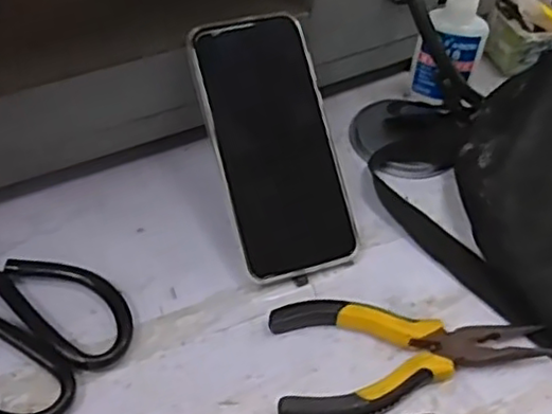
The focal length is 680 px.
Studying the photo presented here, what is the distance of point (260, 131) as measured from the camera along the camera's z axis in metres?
0.427

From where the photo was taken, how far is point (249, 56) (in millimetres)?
430

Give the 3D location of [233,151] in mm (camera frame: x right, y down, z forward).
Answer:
(-26, -34, 419)

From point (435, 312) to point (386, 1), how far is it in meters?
0.227

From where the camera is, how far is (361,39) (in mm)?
508

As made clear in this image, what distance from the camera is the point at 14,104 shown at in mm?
399

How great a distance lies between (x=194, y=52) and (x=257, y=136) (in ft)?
0.215

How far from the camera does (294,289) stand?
42.1 centimetres

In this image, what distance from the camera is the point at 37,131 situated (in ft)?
1.355

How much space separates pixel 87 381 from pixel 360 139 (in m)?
0.260

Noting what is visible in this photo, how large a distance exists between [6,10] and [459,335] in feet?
1.118

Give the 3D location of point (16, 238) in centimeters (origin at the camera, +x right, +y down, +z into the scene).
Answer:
(-16.6, 2.0, 43.1)

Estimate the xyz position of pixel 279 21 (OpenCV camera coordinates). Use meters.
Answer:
(0.002, -0.120, 0.438)

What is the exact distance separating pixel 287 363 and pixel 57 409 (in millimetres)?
127

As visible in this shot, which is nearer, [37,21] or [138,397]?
[138,397]

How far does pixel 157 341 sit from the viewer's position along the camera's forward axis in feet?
1.289

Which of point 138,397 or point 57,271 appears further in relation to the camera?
point 57,271

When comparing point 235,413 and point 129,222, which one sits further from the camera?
point 129,222

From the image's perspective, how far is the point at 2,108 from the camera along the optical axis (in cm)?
39.6

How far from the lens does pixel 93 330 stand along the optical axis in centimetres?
39.1

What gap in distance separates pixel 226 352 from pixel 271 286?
0.175ft
